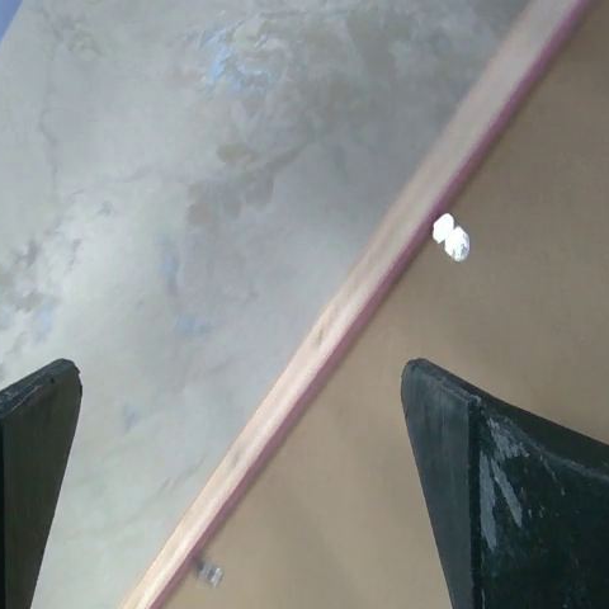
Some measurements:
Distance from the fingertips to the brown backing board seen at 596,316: 13.1 centimeters.
